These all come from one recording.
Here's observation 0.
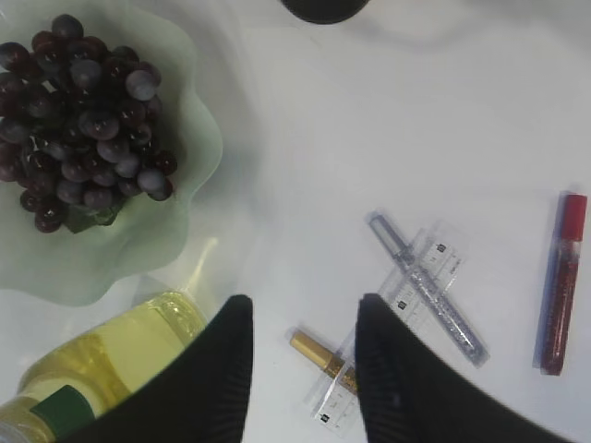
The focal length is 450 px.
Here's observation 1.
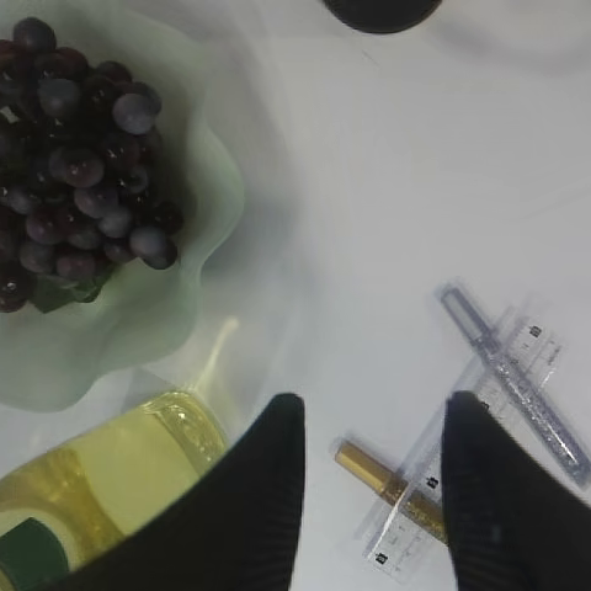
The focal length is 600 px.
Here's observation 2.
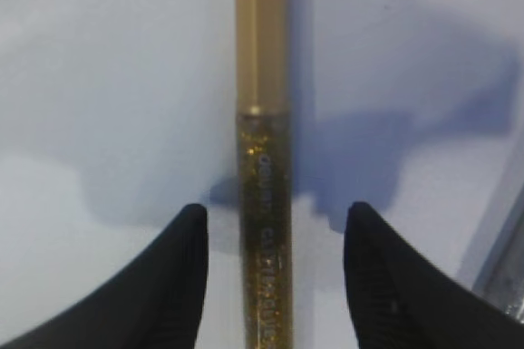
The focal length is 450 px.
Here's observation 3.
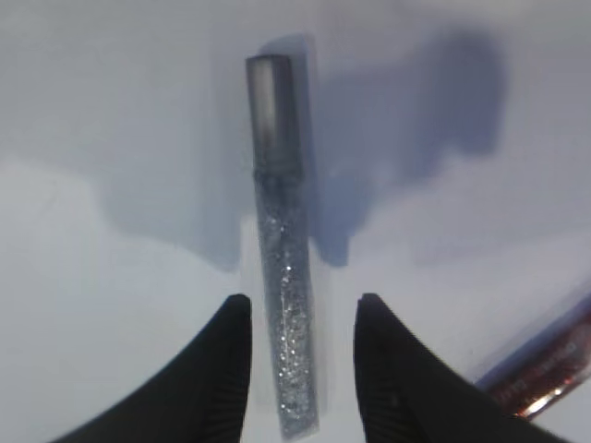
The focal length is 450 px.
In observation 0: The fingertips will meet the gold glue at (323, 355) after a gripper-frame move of 0.02 metres right, 0.15 metres down and 0.17 metres forward.
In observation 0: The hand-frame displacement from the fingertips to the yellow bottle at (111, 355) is 0.10 metres left, 0.08 metres down and 0.09 metres forward.
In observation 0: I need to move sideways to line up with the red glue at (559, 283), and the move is 0.18 metres right.
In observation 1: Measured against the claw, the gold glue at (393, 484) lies right.
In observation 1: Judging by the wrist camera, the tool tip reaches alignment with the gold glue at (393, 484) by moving down.
